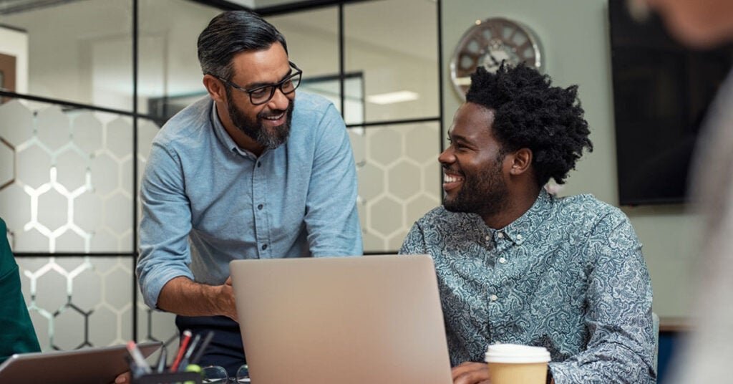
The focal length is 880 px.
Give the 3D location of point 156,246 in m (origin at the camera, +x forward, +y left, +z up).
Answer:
(2.08, 0.50, -0.13)

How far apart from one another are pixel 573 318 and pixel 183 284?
0.84 meters

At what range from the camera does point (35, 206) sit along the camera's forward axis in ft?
14.0

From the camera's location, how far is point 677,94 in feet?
13.6

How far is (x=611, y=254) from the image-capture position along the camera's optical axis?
1683mm

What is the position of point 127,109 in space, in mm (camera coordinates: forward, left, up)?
(4781, 1302, 446)

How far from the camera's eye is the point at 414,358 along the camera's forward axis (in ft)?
4.09

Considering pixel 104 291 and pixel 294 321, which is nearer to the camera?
pixel 294 321

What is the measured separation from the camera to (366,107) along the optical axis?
5191 millimetres

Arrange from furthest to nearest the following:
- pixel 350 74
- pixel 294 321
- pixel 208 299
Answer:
pixel 350 74 > pixel 208 299 > pixel 294 321

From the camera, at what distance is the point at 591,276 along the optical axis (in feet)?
5.55

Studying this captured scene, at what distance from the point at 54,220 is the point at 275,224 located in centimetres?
256

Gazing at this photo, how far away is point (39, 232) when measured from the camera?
4.27m

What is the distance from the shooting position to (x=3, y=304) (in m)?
1.97

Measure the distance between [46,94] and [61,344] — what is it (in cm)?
124

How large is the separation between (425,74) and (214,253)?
2.98 m

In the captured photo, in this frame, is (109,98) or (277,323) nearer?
(277,323)

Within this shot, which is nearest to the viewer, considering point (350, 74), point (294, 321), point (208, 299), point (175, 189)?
point (294, 321)

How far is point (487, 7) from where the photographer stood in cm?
484

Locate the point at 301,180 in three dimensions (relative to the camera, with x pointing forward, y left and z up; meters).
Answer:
(2.15, 0.16, 0.03)

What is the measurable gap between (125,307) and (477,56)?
7.69ft

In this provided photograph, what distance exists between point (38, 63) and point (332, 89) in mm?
1718
